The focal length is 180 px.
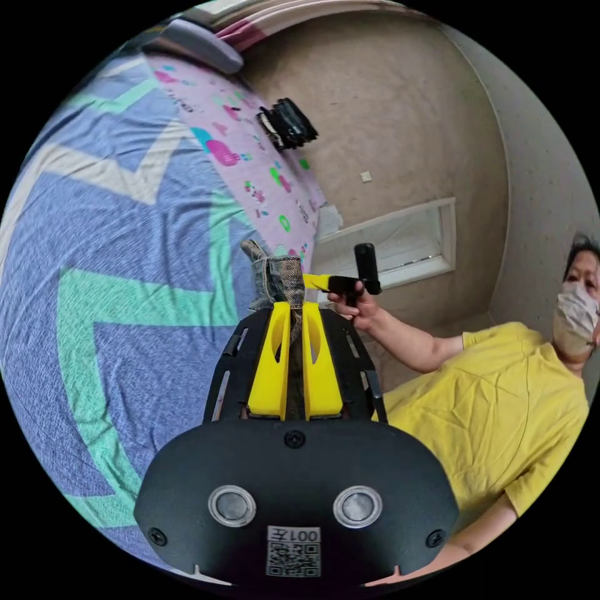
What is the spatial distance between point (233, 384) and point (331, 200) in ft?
6.30

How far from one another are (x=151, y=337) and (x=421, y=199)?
2146 millimetres

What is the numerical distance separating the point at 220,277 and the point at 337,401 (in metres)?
0.28

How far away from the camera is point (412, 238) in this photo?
1707 millimetres

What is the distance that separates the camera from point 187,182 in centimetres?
24.9

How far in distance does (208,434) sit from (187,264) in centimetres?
25.8

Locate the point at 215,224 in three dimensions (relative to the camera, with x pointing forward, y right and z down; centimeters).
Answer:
(29.9, -17.2, -15.6)

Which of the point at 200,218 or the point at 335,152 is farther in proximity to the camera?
the point at 335,152

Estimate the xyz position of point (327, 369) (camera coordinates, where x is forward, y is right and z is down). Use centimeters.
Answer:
(7.7, 1.1, 3.0)

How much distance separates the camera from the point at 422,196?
135.0 centimetres

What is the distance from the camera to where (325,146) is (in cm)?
122.6

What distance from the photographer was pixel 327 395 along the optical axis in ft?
0.22

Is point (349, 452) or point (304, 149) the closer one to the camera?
point (349, 452)

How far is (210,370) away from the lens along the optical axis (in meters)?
0.21

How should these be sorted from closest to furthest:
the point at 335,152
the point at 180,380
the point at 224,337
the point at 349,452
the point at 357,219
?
1. the point at 349,452
2. the point at 180,380
3. the point at 224,337
4. the point at 335,152
5. the point at 357,219

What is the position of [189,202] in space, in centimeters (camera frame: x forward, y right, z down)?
(24.7, -20.8, -18.4)

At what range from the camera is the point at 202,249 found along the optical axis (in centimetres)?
25.9

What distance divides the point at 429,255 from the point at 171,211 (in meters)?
2.40

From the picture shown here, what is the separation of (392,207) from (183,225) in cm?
191.6

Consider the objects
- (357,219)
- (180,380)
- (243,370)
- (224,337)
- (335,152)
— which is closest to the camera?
(243,370)

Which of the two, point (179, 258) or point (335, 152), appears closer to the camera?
point (179, 258)

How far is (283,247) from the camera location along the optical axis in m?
0.64

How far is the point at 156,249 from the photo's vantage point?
18.7 cm
